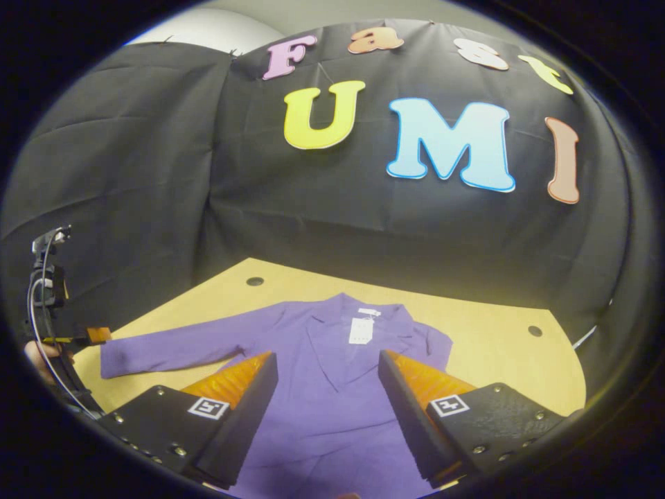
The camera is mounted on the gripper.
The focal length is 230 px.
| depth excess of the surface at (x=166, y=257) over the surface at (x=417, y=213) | 0.268 meters |
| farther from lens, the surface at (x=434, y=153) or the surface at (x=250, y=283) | the surface at (x=250, y=283) |
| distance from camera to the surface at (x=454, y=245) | 0.552 meters |
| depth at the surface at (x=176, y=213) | 0.828 meters |
